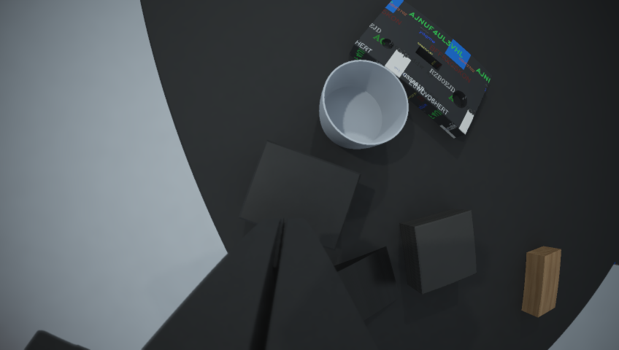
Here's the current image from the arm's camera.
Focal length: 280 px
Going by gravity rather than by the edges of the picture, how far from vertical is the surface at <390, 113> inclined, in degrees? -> 7
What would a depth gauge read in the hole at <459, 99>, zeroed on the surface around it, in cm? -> 0.9
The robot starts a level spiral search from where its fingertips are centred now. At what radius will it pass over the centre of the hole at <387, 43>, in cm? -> 15.4
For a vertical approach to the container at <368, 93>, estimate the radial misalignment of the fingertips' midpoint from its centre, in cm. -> 8.9
